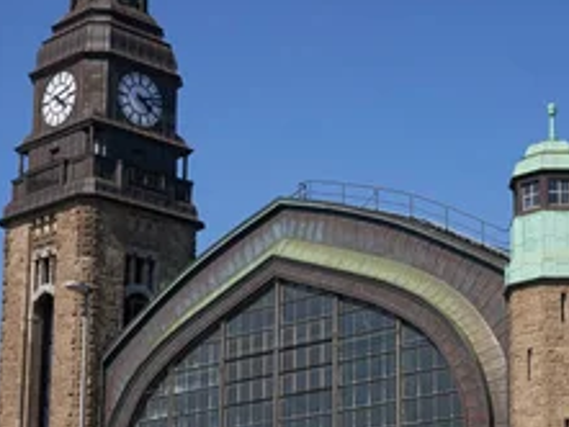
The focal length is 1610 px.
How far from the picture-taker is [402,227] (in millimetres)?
49781

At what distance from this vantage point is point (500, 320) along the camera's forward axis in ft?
151

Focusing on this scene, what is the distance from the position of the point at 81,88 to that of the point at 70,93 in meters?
0.81

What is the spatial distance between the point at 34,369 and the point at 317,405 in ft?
46.4

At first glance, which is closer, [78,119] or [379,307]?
[379,307]

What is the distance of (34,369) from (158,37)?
13.9 metres

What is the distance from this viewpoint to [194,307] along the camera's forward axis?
5578 centimetres

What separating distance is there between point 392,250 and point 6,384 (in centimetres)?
1844

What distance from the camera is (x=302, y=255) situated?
5259 centimetres

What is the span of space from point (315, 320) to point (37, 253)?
14082mm

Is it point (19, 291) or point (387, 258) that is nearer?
point (387, 258)

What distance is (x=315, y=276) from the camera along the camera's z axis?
51.8 meters

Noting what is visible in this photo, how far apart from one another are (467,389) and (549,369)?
3.29 meters

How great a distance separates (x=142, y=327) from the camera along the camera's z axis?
57731 mm

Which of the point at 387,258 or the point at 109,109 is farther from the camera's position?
the point at 109,109

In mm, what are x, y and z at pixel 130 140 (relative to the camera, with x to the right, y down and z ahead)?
(-5792, -2735, 61372)

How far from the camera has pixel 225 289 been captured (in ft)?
180

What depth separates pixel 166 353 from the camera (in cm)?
5631

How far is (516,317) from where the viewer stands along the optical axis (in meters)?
44.6

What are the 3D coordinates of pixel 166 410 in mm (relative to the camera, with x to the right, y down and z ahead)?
(-4143, 6883, 56366)

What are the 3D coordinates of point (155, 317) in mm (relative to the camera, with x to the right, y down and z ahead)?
(-4562, 3704, 57420)
